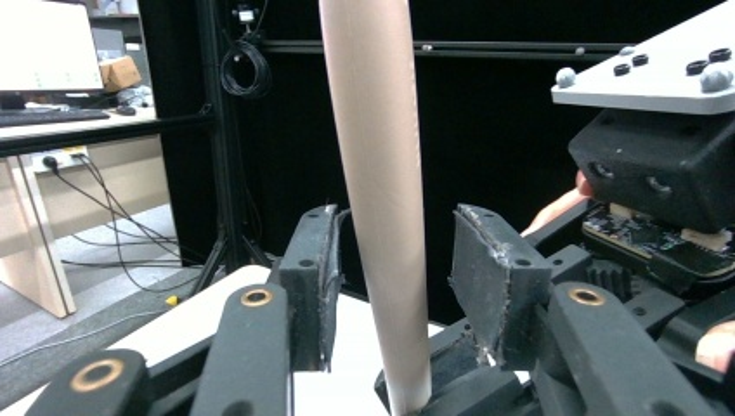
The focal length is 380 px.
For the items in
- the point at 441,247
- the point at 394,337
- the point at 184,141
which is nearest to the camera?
the point at 394,337

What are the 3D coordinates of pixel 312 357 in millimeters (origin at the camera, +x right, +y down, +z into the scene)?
(-11, 31, 77)

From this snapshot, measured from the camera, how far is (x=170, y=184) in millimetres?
1393

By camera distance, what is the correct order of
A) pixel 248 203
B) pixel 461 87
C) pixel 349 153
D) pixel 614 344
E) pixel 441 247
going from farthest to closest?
1. pixel 248 203
2. pixel 441 247
3. pixel 461 87
4. pixel 349 153
5. pixel 614 344

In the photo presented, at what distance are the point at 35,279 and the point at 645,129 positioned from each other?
200.7 centimetres

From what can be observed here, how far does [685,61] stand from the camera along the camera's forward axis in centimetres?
9.9

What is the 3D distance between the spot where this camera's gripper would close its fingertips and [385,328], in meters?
0.03

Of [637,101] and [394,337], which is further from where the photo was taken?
[394,337]

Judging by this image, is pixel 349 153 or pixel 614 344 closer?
pixel 614 344

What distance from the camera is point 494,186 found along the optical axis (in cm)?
108.5

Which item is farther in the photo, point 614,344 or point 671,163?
point 671,163

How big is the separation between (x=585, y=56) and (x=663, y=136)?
0.97m

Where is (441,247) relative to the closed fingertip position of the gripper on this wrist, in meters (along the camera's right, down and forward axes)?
(0.231, 0.117, 1.108)

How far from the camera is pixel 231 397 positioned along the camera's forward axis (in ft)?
0.16

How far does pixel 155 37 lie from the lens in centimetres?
118.8

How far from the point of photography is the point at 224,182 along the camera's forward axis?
1.42 meters

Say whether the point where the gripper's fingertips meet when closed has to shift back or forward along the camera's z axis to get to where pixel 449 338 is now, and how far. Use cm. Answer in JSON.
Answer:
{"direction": "forward", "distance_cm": 3.6}

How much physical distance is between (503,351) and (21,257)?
199.1cm

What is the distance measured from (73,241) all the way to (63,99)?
0.84 m

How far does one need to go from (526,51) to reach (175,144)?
1.17 m

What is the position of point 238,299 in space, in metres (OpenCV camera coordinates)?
(-0.023, 0.016, 0.069)

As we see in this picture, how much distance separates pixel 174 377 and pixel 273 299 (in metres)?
0.02

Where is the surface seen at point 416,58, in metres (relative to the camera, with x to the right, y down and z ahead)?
(0.143, -0.431, 1.074)

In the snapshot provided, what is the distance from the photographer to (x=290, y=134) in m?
1.35

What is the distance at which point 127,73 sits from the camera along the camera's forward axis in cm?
182.1

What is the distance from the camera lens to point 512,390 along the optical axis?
4.52 inches

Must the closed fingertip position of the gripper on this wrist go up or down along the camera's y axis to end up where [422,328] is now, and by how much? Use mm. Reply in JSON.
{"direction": "down", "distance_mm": 30}
